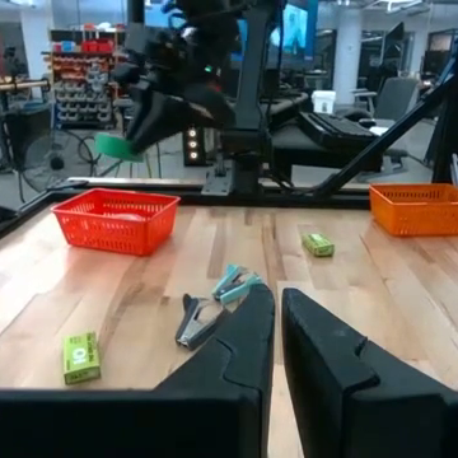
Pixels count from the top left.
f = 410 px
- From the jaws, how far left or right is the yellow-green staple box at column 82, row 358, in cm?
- Left by 14.2 cm.
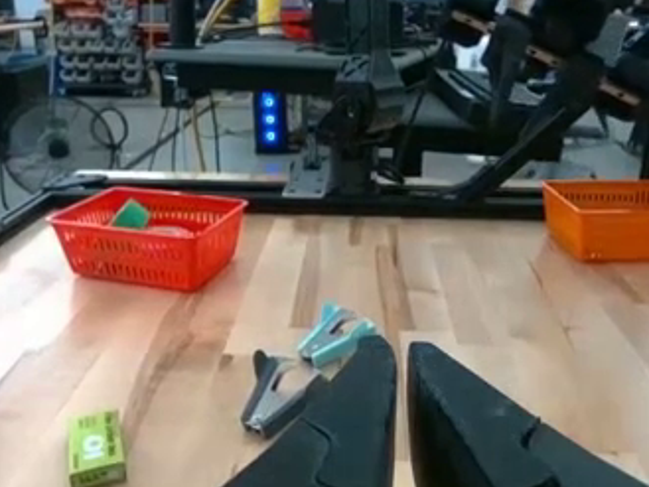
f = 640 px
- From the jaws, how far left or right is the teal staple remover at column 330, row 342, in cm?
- Left by 2.1 cm.
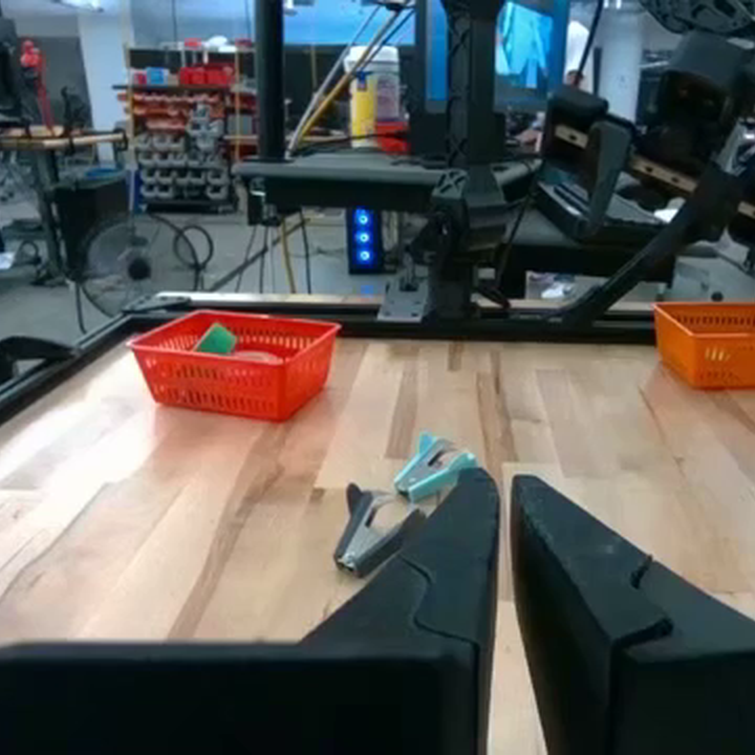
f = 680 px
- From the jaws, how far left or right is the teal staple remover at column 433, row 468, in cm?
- Left by 1.8 cm.
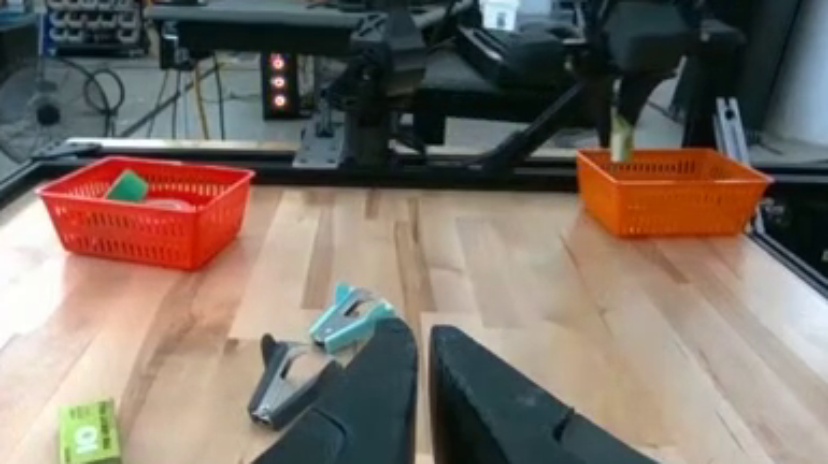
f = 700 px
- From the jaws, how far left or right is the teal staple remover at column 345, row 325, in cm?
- Left by 2.1 cm.
